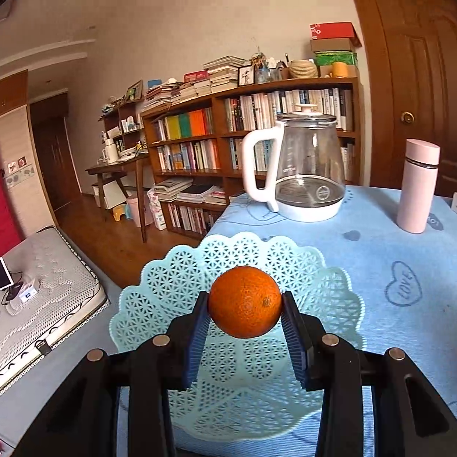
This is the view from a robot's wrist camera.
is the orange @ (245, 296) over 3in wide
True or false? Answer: False
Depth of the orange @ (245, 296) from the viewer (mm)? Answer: About 101mm
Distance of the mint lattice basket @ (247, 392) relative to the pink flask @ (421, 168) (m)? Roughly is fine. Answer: About 0.39m
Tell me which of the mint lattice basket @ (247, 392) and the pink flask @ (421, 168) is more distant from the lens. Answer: The pink flask
